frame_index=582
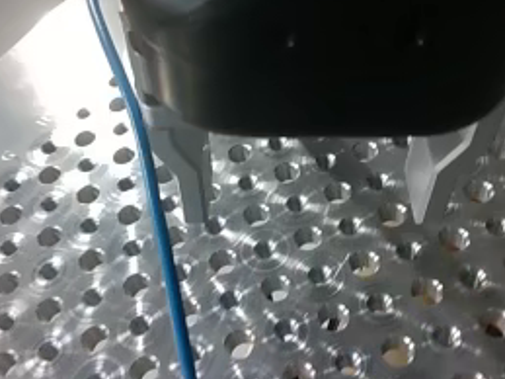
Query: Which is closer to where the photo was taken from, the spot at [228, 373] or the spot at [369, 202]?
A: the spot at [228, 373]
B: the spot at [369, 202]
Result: A
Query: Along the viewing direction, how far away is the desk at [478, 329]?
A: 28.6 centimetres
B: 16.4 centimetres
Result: B
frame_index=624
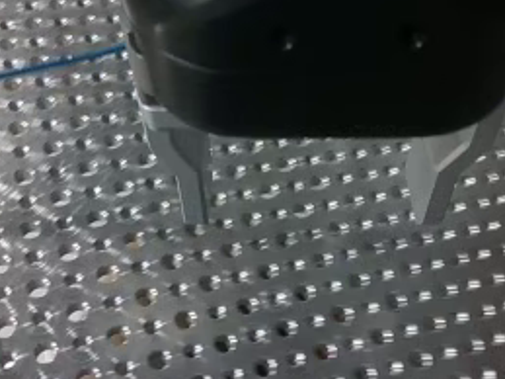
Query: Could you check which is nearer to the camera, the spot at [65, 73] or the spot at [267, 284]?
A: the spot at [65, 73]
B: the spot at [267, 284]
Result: B
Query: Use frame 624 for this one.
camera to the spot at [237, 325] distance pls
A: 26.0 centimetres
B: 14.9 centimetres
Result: A
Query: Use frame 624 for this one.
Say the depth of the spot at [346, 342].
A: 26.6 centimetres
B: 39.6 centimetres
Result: A
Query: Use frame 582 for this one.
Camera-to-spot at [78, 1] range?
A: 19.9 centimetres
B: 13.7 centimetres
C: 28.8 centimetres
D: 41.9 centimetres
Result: C
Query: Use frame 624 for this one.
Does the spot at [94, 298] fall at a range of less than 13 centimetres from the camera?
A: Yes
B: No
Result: B
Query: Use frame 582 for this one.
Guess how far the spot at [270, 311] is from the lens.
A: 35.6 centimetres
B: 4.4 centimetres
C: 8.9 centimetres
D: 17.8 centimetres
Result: D
